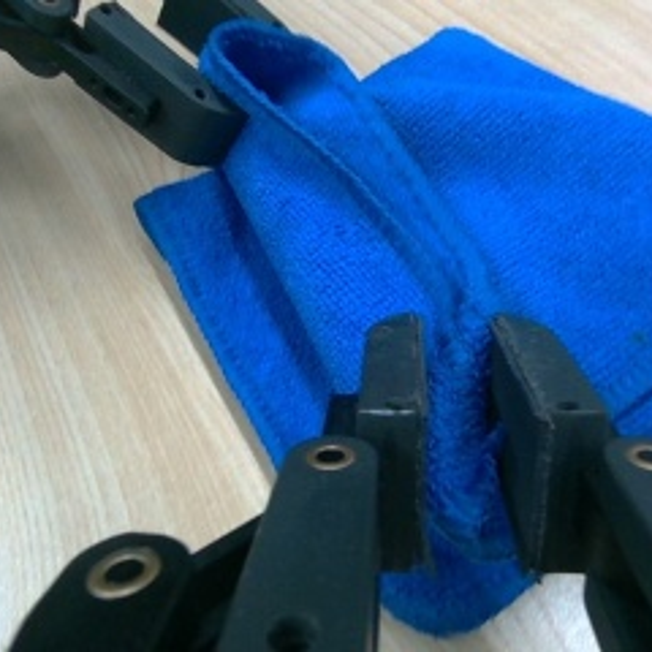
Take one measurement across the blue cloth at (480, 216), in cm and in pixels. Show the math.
True span ≈ 12.7 cm
Edge pixels: (249, 413), (615, 102)
Span in the image = sqrt((615 - 249)^2 + (413 - 102)^2) = 480 px
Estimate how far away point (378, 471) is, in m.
0.070
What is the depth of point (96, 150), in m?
0.216
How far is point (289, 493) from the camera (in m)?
0.061
